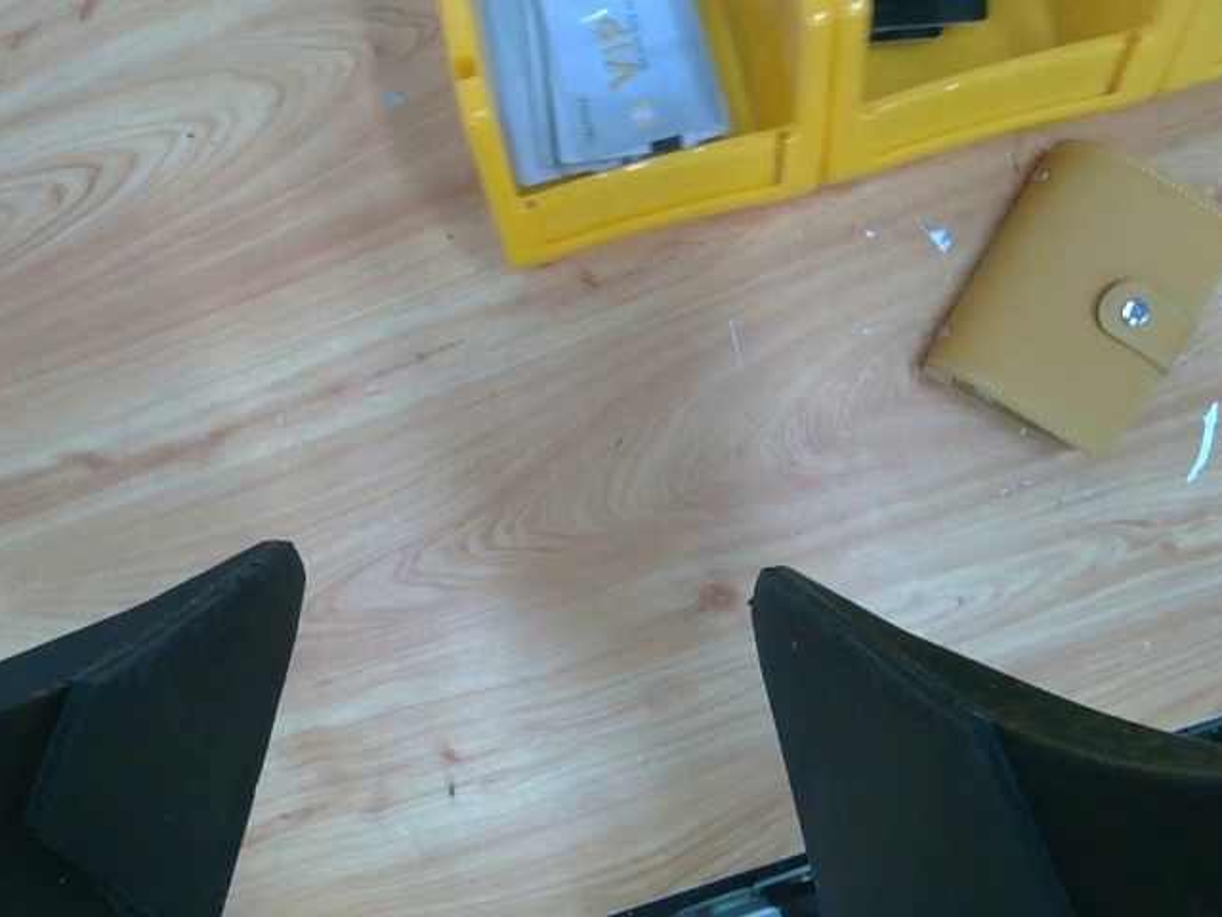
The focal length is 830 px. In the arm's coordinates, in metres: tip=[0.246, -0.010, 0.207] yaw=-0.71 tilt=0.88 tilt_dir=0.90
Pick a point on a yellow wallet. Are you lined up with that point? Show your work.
Yellow wallet: at (1116, 247)
Where the gripper would land if lowered vertically: (539, 514)
Offset right in the picture ≈ 0.217 m
Offset up in the picture ≈ 0.108 m
Picture right, in the arm's axes = (cos(yaw), sin(yaw)) = (cos(-0.71), sin(-0.71)) = (0.758, -0.652)
Picture up, in the arm's axes = (-sin(yaw), cos(yaw)) = (0.652, 0.758)
Move = offset right * picture right + offset up * picture up = 0.217 * (0.758, -0.652) + 0.108 * (0.652, 0.758) = (0.235, -0.060) m
Target = tip + move = (0.246, -0.010) + (0.235, -0.060) = (0.481, -0.070) m
Length of the move = sqrt(0.235^2 + (-0.060)^2) = 0.243 m
Lined up (within 0.02 m)? 0.243 >= 0.02, so no
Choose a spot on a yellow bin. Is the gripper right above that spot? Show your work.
Yellow bin: at (755, 167)
Where the gripper would land if lowered vertically: (539, 514)
Offset right in the picture ≈ 0.077 m
Offset up in the picture ≈ 0.130 m
Picture right, in the arm's axes = (cos(yaw), sin(yaw)) = (cos(-0.71), sin(-0.71)) = (0.758, -0.652)
Picture up, in the arm's axes = (-sin(yaw), cos(yaw)) = (0.652, 0.758)
Move = offset right * picture right + offset up * picture up = 0.077 * (0.758, -0.652) + 0.130 * (0.652, 0.758) = (0.143, 0.048) m
Target = tip + move = (0.246, -0.010) + (0.143, 0.048) = (0.389, 0.038) m
Length of the move = sqrt(0.143^2 + 0.048^2) = 0.151 m
Lined up (within 0.02 m)? 0.151 >= 0.02, so no
